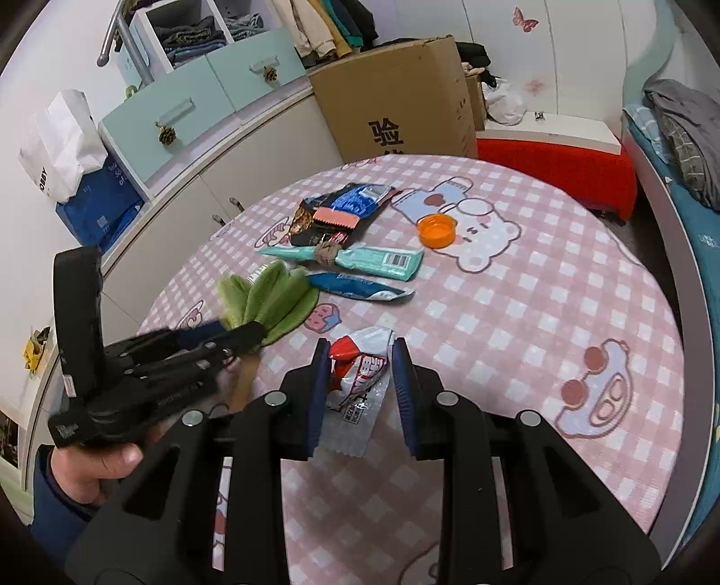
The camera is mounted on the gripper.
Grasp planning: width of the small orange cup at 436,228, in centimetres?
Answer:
I'd put it at 3.0 centimetres.
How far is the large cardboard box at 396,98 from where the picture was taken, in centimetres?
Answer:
That's 69.8 centimetres.
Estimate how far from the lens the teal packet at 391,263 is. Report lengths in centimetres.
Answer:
The camera is 20.8 centimetres from the teal packet at 391,263.
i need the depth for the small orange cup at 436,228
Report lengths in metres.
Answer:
It's roughly 0.214 metres from the lens.
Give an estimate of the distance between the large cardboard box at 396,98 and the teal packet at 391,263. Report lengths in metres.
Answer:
About 0.720 metres.
